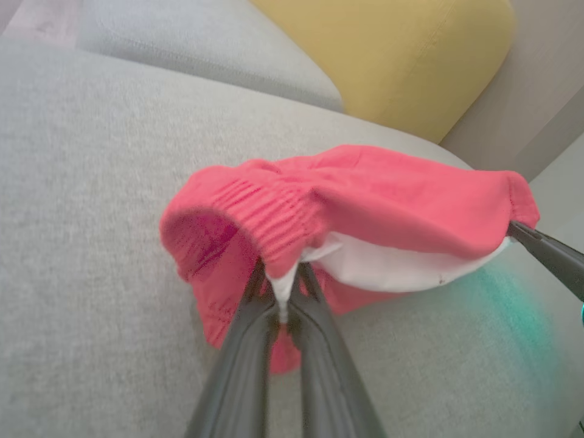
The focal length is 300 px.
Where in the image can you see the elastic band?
(281,213)

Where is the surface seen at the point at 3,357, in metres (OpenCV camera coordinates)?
(-0.105, 0.050, 0.098)

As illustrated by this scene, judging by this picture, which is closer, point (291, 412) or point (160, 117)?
point (291, 412)

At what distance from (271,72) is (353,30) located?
0.339 metres

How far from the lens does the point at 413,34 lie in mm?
665

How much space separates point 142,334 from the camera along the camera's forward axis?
4.89 inches

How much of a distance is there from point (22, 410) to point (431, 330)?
22.3 cm

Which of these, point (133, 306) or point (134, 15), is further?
point (134, 15)

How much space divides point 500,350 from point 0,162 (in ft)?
1.177

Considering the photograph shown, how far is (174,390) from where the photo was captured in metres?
0.116

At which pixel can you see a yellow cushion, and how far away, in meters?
[390,55], 0.705 meters

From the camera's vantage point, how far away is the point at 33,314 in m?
0.111

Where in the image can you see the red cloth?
[378,201]

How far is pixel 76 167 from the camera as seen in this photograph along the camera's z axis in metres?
0.167

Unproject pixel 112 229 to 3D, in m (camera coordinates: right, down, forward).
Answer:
(-0.093, 0.005, 0.150)

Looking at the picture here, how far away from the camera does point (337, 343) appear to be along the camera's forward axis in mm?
67

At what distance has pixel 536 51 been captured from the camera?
74.1 centimetres

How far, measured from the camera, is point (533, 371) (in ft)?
0.791

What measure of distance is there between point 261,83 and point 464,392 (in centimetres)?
59.0
